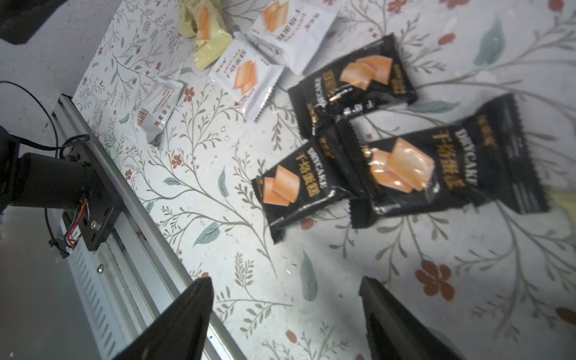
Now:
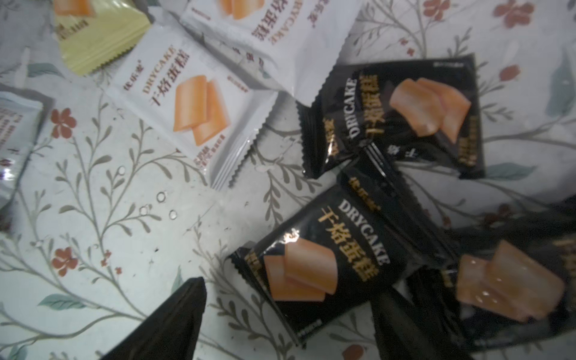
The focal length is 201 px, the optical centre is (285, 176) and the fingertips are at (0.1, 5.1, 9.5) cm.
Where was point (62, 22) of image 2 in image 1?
[197, 43]
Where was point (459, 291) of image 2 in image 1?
[374, 177]
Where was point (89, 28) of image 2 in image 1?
[207, 45]
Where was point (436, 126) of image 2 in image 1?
[369, 79]
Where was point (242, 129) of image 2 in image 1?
[265, 87]
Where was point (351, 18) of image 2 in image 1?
[329, 24]
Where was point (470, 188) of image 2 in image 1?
[405, 119]
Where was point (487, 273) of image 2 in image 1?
[389, 161]
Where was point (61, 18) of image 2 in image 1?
[197, 41]
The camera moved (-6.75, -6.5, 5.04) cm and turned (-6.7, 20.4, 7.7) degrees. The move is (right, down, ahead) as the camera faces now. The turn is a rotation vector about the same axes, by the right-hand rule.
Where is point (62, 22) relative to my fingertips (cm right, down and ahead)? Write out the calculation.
In image 1: (197, 43)
Lens distortion: small, but non-square pixels can throw off triangulation
Depth by eye ≈ 10.7 cm
Right of the camera ≈ -11.9 cm
Down from the camera ≈ -7.7 cm
From the fingertips = (right, down, depth) - fingertips = (-11.9, -7.7, 10.7) - (0.1, 5.1, 9.5) = (-12.0, -12.8, 1.2) cm
Would the fingertips close on that exact spot? no
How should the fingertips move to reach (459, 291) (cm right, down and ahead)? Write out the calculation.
In image 1: (374, 177)
Lens distortion: small
Without the rotation = (374, 177) rotated by (6.7, -20.4, -7.7) degrees = (296, 148)
Parallax in x = 296 - 459 = -163 px
Pixels from centre = 296 - 285 = 11 px
Depth = (focal length · move right - pixels from centre · move ahead) / parallax = (201 · (-6.75) - 11 · 5.04) / (-163) = (-1356.75 - 55.44) / (-163) = -1412.19 / (-163) = 8.7 cm
Right of the camera ≈ 7.5 cm
Down from the camera ≈ 4.7 cm
From the fingertips = (right, down, depth) - fingertips = (7.5, 4.7, 8.7) - (0.1, 5.1, 9.5) = (7.4, -0.4, -0.8) cm
Would the fingertips close on that exact spot? no
